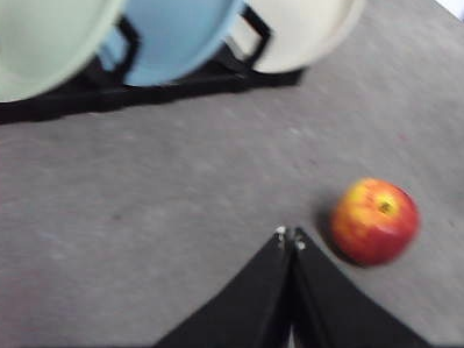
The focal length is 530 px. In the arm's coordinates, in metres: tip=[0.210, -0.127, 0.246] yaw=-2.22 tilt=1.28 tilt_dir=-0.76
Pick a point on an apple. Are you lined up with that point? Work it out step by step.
Apple: pixel (375, 221)
Spot straight below the gripper: below the picture
Error right in the picture ≈ 0.147 m
Error up in the picture ≈ 0.218 m
Picture right, in the arm's axes = (cos(yaw), sin(yaw)) = (cos(-2.22), sin(-2.22)) = (-0.605, -0.797)
Picture up, in the arm's axes = (-sin(yaw), cos(yaw)) = (0.797, -0.605)
Move = error right * picture right + error up * picture up = 0.147 * (-0.605, -0.797) + 0.218 * (0.797, -0.605) = (0.085, -0.249) m
Target = tip + move = (0.210, -0.127) + (0.085, -0.249) = (0.295, -0.376) m
Length of the move = sqrt(0.085^2 + (-0.249)^2) = 0.263 m
Lined up (within 0.02 m)? 0.263 >= 0.02, so no
